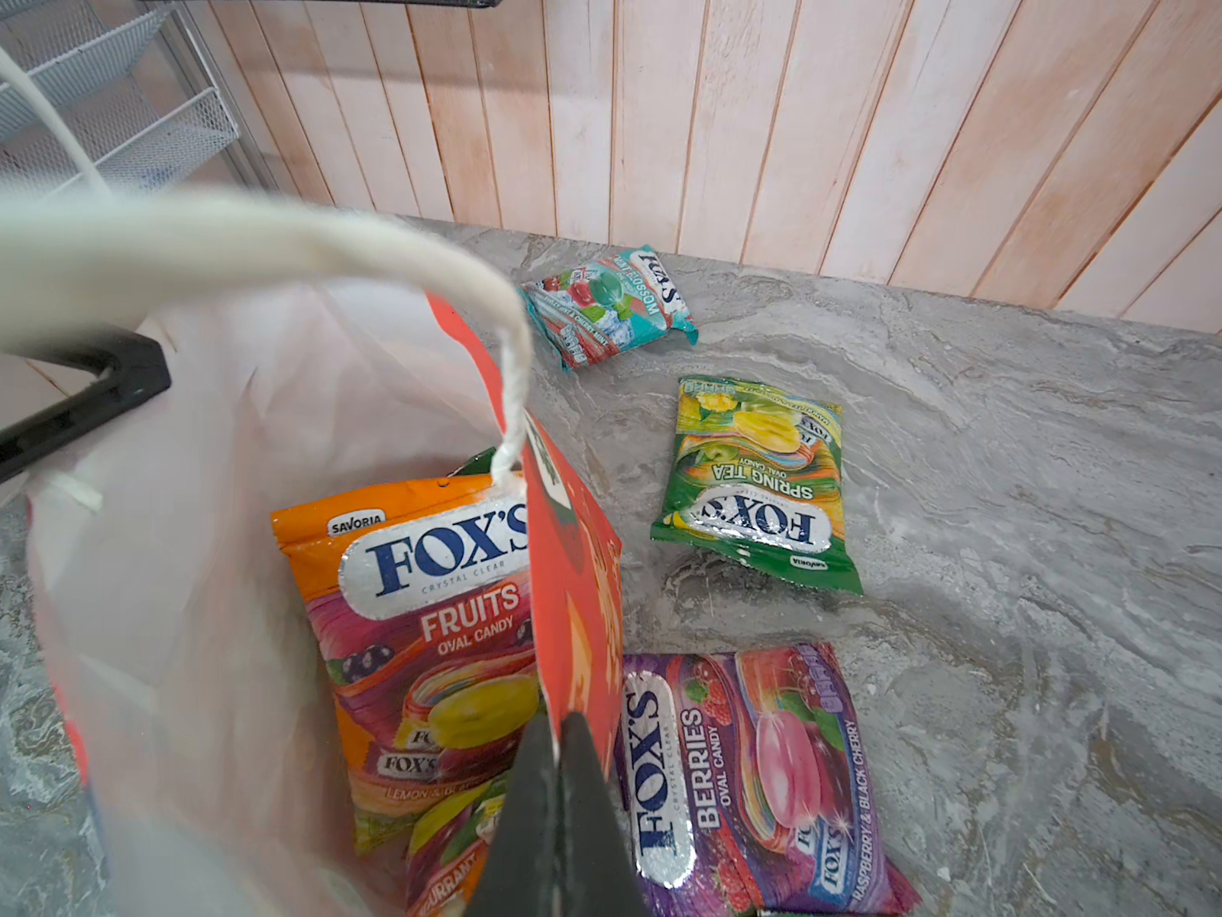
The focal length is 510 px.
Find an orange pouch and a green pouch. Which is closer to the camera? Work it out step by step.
Orange pouch: at (408, 558), depth ≈ 21.9 cm
Green pouch: at (754, 501), depth ≈ 36.0 cm
Comparison: 21.9 < 36.0
Answer: orange pouch
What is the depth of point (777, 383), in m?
0.46
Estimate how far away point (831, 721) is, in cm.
28.9
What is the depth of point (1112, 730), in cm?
29.7
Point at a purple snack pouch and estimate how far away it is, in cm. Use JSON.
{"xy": [739, 756], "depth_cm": 28.1}
